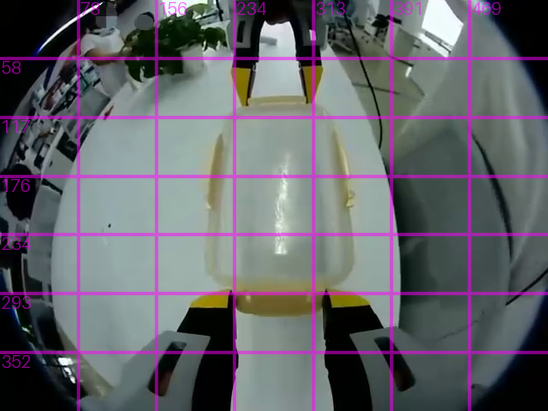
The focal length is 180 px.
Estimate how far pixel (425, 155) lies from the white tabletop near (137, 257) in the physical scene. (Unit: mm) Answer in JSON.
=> {"value_mm": 549}
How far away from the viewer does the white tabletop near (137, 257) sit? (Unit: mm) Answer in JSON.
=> {"value_mm": 259}
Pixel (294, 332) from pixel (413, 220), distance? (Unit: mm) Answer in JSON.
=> {"value_mm": 269}
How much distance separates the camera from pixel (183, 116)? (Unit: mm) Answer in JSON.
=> {"value_mm": 379}
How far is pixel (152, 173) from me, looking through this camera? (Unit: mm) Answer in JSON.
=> {"value_mm": 322}
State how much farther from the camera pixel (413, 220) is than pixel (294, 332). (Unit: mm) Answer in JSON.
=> {"value_mm": 46}
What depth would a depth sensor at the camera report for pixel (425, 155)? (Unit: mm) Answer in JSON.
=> {"value_mm": 221}
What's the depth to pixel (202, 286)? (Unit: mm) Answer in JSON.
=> {"value_mm": 241}
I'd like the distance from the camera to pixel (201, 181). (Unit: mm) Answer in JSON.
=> {"value_mm": 305}
